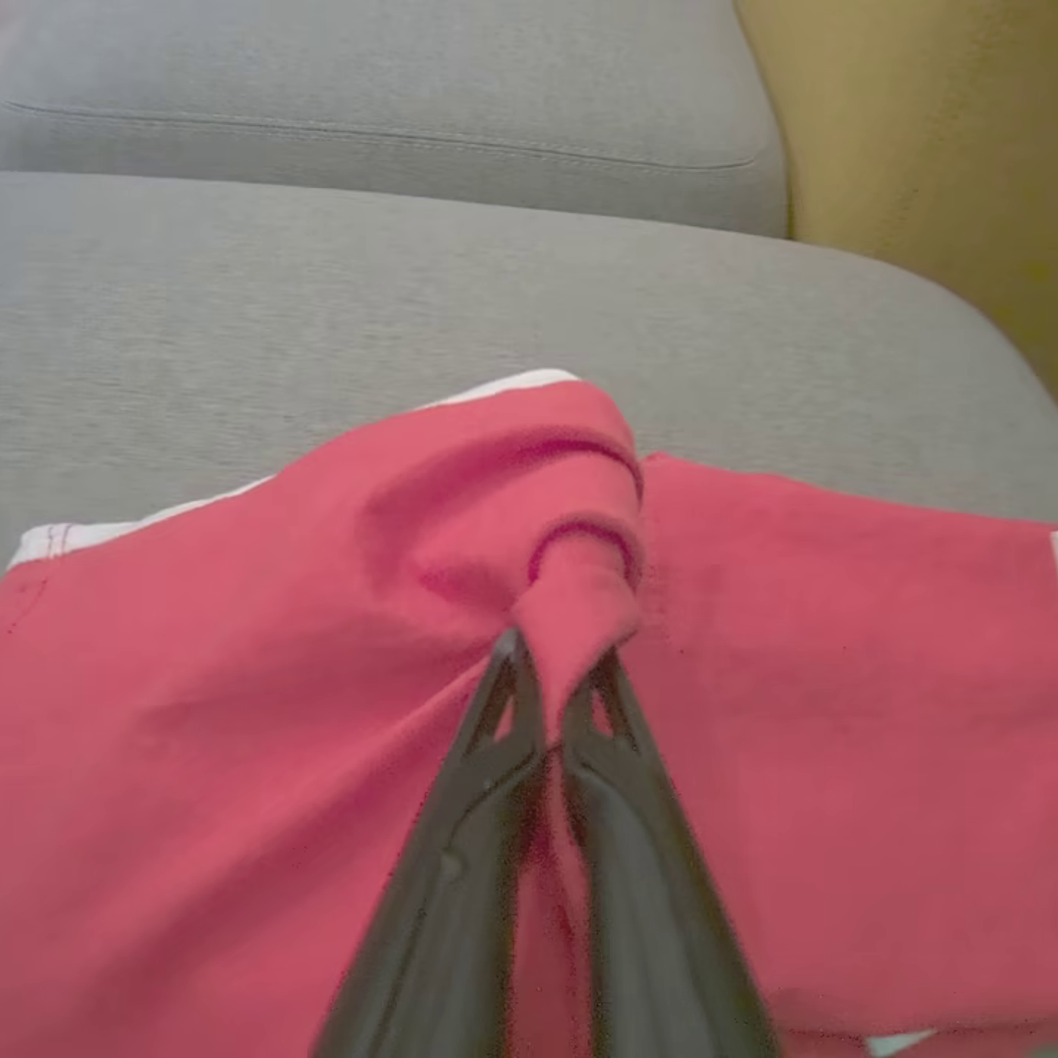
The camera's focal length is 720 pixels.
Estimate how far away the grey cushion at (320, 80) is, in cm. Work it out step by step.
Real size ≈ 53.9 cm
Edges: (11, 54), (774, 119)
Size in the image = sqrt((774 - 11)^2 + (119 - 54)^2) = 766 px
Distance from the camera = focal length * real size / size in the image = 720 * 53.9 / 766 = 50.7 cm
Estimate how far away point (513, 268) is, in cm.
32.6
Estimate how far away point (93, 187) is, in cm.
32.1
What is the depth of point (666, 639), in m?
0.195
